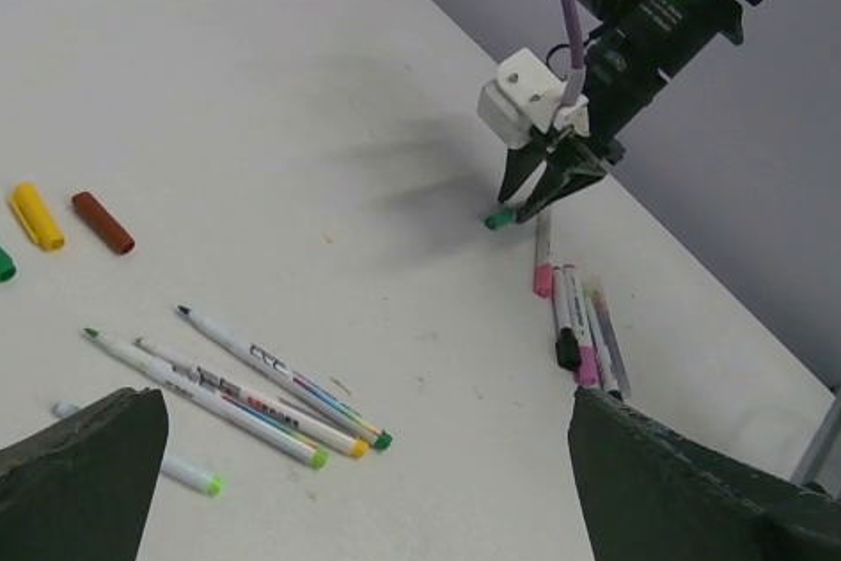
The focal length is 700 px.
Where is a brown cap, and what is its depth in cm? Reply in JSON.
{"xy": [87, 206], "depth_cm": 38.2}
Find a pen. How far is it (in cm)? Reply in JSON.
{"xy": [238, 345], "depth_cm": 37.1}
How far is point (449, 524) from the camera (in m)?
0.368
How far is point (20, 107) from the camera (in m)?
0.419
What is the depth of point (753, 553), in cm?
7.7
